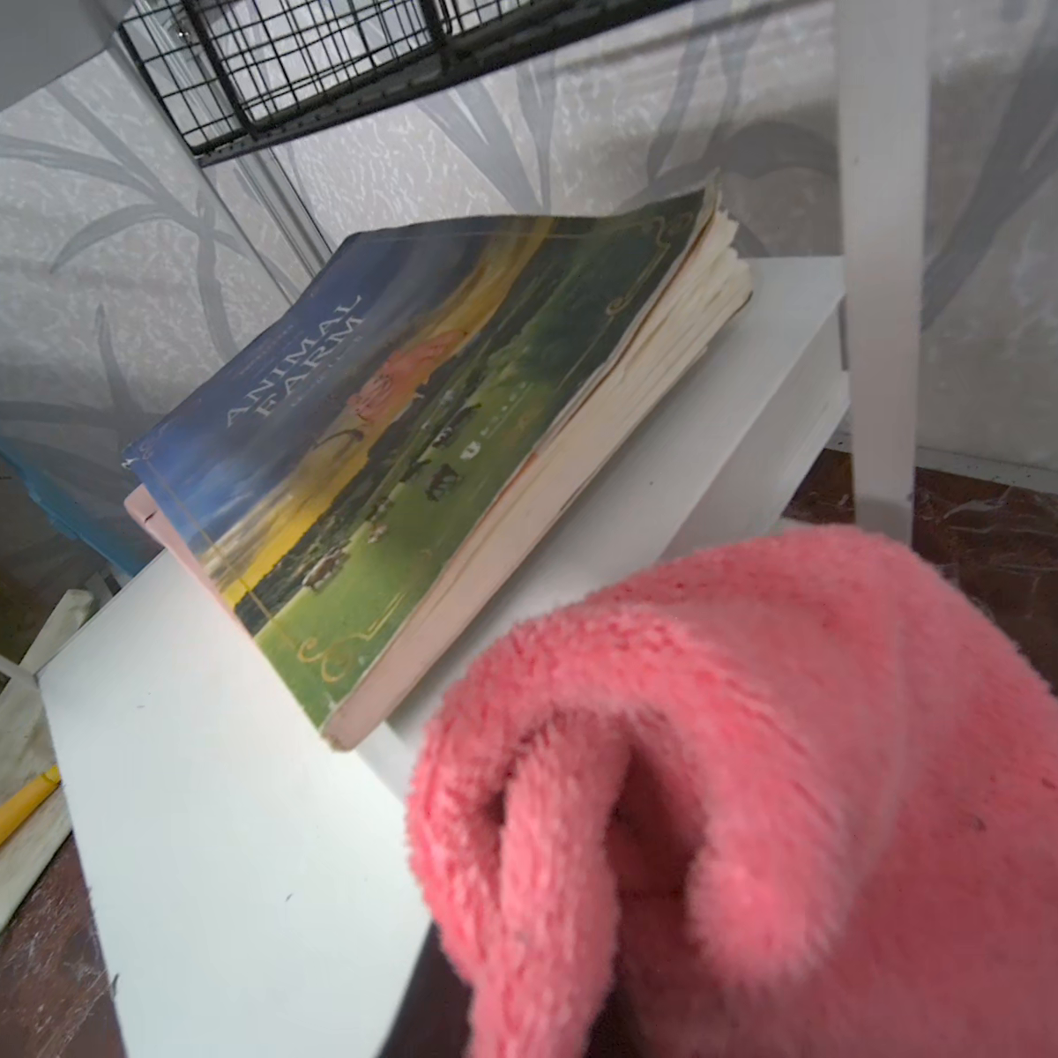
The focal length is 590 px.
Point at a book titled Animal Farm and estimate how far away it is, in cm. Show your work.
Position in the image: (368, 468)
Edge pixels: (230, 608), (656, 202)
Apparent size = sqrt((656 - 230)^2 + (608 - 202)^2) = 588 px
True size ≈ 15.5 cm
Distance from the camera = focal length * true size / apparent size = 590 * 15.5 / 588 = 15.6 cm
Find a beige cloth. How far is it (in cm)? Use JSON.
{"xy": [10, 755], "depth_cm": 50.2}
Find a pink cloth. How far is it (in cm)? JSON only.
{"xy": [762, 787], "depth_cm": 6.4}
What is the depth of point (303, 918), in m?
0.145
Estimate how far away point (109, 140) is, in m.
0.608
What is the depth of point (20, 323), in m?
0.604
